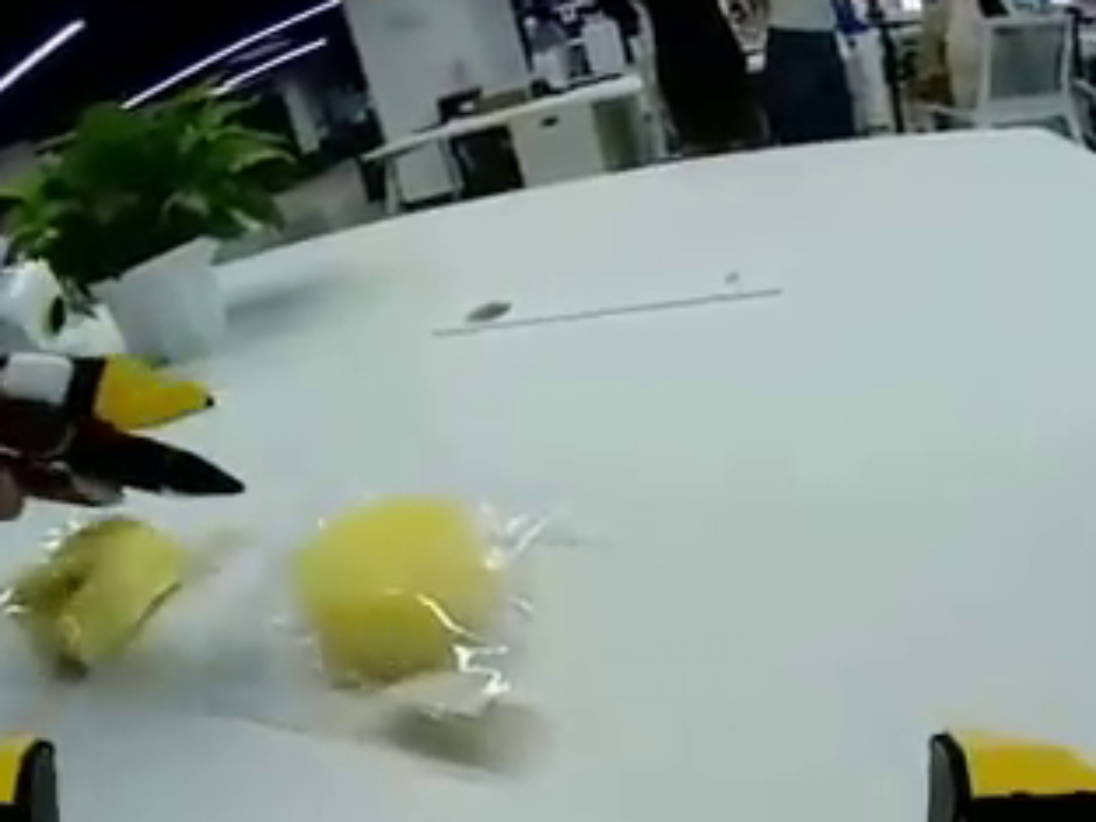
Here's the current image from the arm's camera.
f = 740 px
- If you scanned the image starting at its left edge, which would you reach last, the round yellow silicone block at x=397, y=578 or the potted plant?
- The round yellow silicone block.
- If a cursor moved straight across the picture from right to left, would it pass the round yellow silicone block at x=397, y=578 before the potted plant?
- Yes.
